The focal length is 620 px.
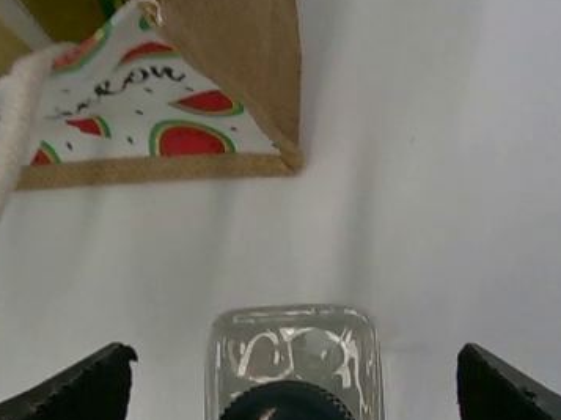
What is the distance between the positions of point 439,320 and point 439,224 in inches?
1.98

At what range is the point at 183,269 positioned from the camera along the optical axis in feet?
1.098

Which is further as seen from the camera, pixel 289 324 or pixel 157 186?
pixel 157 186

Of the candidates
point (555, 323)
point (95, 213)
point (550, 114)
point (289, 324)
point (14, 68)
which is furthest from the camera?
point (95, 213)

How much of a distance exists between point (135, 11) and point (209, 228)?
0.513 feet

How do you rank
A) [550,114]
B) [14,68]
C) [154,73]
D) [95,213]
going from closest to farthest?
[14,68]
[154,73]
[550,114]
[95,213]

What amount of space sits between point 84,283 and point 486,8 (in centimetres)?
27.1

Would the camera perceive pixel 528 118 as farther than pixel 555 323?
Yes

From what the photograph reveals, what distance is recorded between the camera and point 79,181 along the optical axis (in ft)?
1.162

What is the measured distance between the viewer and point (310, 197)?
1.099 ft

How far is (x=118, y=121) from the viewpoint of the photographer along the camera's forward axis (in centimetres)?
32.1

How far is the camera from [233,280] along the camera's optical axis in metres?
0.329

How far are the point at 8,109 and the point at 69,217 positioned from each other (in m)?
0.167

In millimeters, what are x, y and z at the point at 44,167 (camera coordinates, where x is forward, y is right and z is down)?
(355, -132, -23)

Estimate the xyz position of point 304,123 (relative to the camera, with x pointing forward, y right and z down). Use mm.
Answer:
(348, 13, -47)

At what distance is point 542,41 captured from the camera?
339mm

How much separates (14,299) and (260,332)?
23.7 centimetres

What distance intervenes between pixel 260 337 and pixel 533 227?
0.208 meters

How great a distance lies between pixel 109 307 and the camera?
335 mm

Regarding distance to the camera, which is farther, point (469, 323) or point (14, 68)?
point (469, 323)

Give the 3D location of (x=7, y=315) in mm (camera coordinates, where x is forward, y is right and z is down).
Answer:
(343, -152, 59)

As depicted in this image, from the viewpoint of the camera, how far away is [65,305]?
1.113 ft

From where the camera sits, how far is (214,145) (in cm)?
33.7
